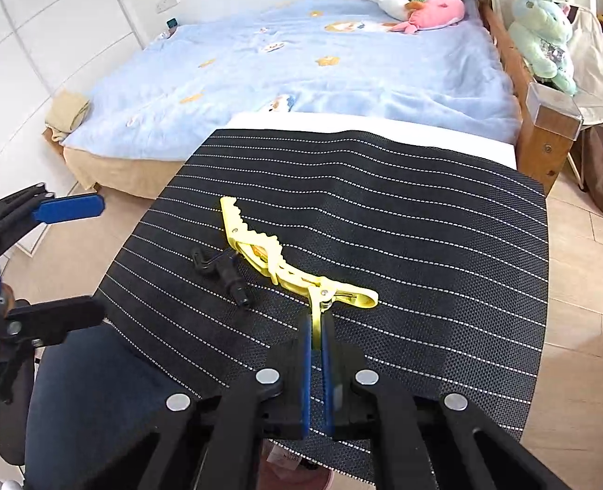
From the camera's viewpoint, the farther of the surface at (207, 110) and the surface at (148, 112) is the surface at (148, 112).
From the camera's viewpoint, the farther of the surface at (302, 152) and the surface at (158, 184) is the surface at (158, 184).
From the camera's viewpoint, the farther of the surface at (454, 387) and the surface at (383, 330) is the surface at (383, 330).
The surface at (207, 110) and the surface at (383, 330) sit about 0.600 m from each other.
